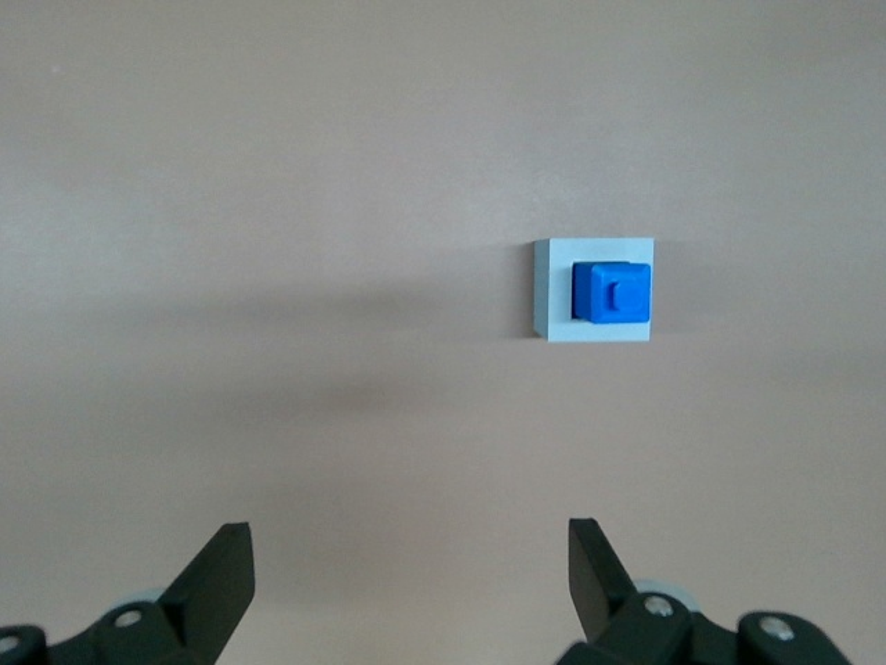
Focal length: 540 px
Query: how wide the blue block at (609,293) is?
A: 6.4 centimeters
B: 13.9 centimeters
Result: A
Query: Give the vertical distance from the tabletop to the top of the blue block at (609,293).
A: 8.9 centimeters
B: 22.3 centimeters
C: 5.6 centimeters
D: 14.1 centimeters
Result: D
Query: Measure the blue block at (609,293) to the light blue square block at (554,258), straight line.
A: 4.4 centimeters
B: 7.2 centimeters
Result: B
